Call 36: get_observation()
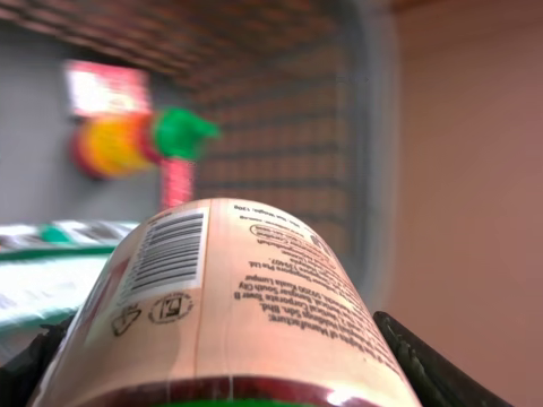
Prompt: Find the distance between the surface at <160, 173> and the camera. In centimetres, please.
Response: about 43.4 centimeters

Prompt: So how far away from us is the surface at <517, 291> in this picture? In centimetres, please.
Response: about 49.8 centimeters

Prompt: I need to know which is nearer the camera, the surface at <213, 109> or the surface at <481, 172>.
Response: the surface at <213, 109>

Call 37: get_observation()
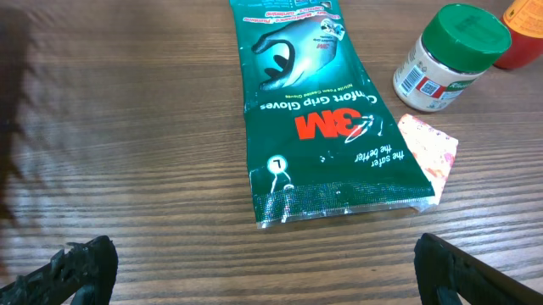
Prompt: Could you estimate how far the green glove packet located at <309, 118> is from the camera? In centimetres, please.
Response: about 24.2 centimeters

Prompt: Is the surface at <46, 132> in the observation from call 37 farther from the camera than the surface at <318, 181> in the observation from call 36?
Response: no

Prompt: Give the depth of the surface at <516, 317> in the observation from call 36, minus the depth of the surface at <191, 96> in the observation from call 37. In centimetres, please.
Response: 22.2 centimeters

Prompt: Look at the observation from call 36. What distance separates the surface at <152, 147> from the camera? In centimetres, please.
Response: about 28.6 centimeters

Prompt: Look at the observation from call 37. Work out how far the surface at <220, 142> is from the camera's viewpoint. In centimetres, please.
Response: about 25.2 centimeters

